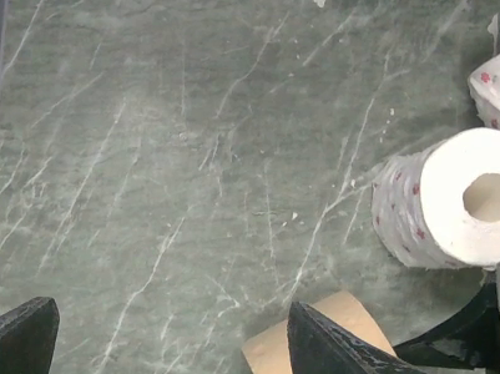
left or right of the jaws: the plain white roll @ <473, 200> right
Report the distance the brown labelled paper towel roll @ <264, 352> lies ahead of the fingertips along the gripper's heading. 12.2 centimetres
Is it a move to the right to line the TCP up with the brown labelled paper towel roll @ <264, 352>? yes
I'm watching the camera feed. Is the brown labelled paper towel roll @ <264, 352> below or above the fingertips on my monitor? below
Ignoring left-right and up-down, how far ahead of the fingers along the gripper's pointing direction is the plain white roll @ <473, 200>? 20.0 centimetres
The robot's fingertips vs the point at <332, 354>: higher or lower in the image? higher
